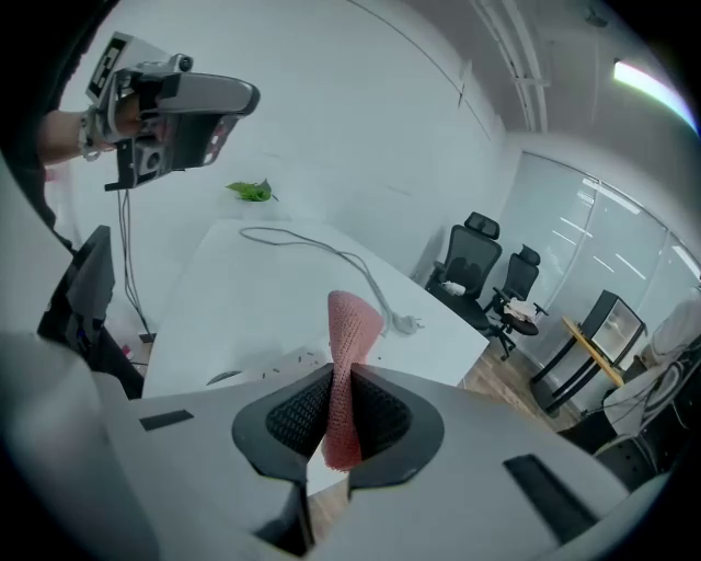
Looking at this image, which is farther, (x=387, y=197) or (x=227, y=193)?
(x=387, y=197)

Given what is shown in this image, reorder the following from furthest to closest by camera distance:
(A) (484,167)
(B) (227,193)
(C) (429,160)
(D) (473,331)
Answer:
(A) (484,167)
(C) (429,160)
(B) (227,193)
(D) (473,331)

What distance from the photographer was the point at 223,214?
2.007ft

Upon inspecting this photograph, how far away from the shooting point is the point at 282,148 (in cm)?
59.8

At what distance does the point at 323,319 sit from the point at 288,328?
2.37 inches

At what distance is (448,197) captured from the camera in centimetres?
134.3

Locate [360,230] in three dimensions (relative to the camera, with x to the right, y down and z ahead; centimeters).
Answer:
(8.7, -36.4, 107.5)

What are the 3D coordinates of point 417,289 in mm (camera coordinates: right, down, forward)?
(201, 13, 456)

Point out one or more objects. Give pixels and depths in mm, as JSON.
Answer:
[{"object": "strip", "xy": [345, 329], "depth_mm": 115}]

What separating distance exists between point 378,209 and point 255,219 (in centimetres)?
75.9

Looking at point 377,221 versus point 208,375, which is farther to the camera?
point 377,221

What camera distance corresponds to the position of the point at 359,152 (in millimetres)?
781

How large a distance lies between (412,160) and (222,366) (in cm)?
138.1

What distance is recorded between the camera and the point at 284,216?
776 mm

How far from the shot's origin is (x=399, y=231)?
1.26 m

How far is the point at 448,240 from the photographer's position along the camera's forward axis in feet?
5.75

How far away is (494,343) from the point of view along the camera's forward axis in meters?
1.57
